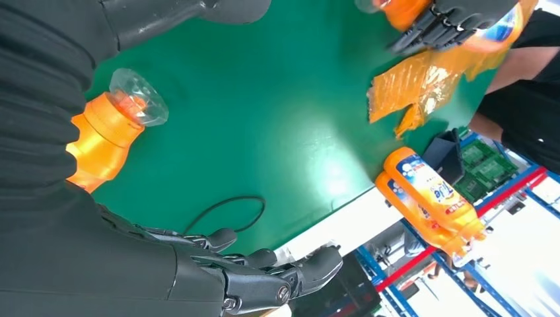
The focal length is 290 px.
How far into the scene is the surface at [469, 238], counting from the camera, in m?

0.595m

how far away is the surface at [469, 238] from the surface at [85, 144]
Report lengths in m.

0.691m

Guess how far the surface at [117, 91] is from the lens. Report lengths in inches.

9.7in

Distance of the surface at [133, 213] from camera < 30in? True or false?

true

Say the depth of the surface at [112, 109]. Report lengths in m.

0.241m

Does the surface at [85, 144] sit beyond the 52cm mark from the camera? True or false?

false

